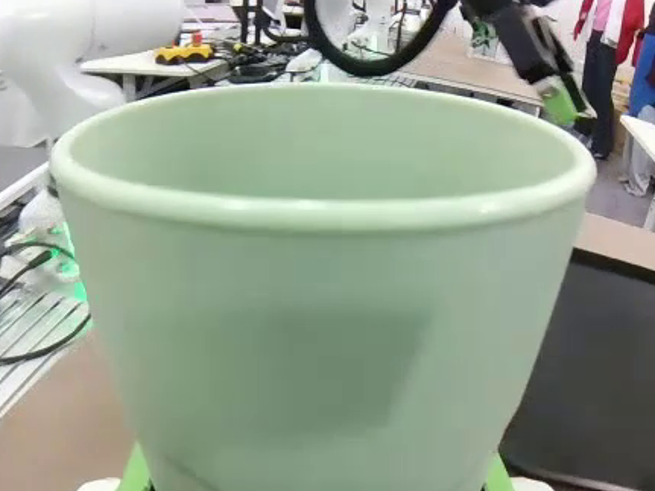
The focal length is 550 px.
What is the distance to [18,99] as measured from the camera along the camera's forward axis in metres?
2.744

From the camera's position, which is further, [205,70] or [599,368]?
[205,70]

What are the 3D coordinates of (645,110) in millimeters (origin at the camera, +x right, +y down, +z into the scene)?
(2006, -897, 3028)

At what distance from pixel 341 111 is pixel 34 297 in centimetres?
68.9

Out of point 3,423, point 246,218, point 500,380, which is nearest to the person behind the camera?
point 246,218

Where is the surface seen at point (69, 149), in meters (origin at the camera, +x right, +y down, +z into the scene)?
(-0.038, -0.015, 0.074)

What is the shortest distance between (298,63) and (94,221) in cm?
167.6

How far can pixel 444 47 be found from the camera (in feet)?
6.407

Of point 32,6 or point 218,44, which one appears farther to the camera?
point 218,44

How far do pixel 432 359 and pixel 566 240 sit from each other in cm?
2.4

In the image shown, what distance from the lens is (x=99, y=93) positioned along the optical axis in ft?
2.032

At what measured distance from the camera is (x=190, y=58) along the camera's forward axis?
178.2 cm

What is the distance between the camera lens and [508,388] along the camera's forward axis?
7.4cm

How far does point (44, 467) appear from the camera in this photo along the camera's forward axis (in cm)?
30.6

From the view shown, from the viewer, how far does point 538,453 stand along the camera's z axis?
0.350 meters

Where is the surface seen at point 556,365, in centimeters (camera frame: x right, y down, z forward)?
(19.6, 9.9, 43.4)

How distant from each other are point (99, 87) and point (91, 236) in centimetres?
65.0

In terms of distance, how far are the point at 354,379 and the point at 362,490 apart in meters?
0.022

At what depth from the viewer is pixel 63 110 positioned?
59.6 centimetres

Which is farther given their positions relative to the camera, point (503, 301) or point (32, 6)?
point (32, 6)

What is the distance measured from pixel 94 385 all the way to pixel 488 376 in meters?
0.374

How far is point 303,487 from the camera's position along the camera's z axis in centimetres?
7.0

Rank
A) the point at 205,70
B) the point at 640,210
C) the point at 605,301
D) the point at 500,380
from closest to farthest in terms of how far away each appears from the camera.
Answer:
1. the point at 500,380
2. the point at 605,301
3. the point at 205,70
4. the point at 640,210
